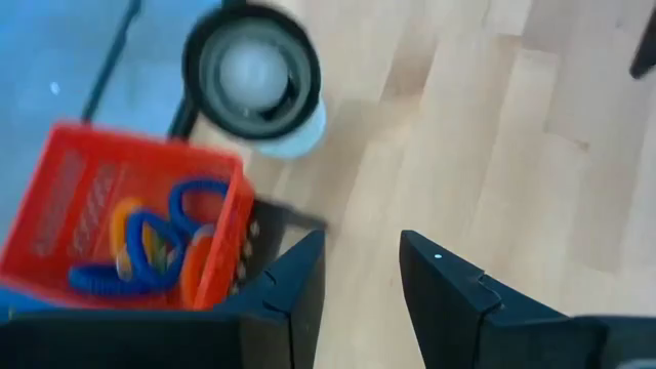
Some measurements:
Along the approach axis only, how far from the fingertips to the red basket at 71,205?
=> around 13.6cm
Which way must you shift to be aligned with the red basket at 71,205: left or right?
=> left
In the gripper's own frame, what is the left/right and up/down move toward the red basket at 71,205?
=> left by 21.1cm / down by 4.4cm
